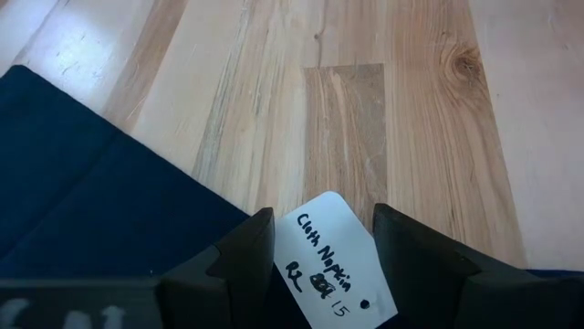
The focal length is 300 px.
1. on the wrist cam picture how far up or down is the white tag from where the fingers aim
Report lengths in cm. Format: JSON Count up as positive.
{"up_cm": -0.8}
